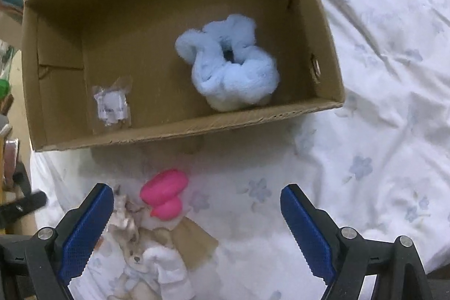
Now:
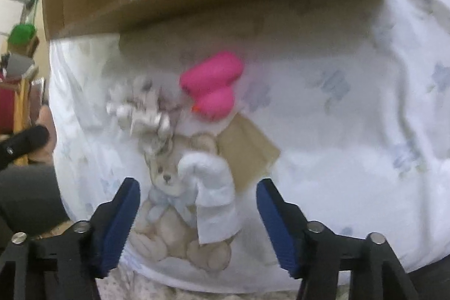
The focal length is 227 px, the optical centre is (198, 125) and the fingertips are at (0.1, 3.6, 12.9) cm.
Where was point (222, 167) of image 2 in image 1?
[175, 256]
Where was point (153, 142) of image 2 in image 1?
[124, 235]
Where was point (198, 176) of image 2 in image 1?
[158, 263]
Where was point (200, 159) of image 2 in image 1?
[158, 252]
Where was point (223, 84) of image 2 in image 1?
[172, 197]
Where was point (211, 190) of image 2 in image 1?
[168, 271]
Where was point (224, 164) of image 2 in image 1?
[176, 254]
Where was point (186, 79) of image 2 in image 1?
[144, 194]
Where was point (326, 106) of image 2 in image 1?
[252, 207]
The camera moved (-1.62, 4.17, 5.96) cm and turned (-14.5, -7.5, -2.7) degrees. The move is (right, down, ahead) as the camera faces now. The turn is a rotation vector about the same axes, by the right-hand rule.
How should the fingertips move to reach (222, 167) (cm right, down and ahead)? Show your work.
In image 1: (175, 256)
Lens distortion: too large to triangulate
Depth ≈ 14.5 cm
Right of the camera = (x - centre x) × depth / focal length = (222 - 198) × 14.5 / 227 = 1.5 cm
Down from the camera = (y - centre y) × depth / focal length = (167 - 125) × 14.5 / 227 = 2.7 cm
From the fingertips = (right, down, depth) - fingertips = (1.5, 2.7, 14.5) - (0.1, 3.6, 12.9) = (1.4, -0.9, 1.6) cm
Is that point where the fingertips would close? no
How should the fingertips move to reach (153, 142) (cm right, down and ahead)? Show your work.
In image 1: (124, 235)
Lens distortion: too large to triangulate
Depth ≈ 18.5 cm
Right of the camera = (x - centre x) × depth / focal length = (153 - 198) × 18.5 / 227 = -3.7 cm
Down from the camera = (y - centre y) × depth / focal length = (142 - 125) × 18.5 / 227 = 1.4 cm
From the fingertips = (right, down, depth) - fingertips = (-3.7, 1.4, 18.5) - (0.1, 3.6, 12.9) = (-3.8, -2.2, 5.6) cm
Is that point where the fingertips would close? no
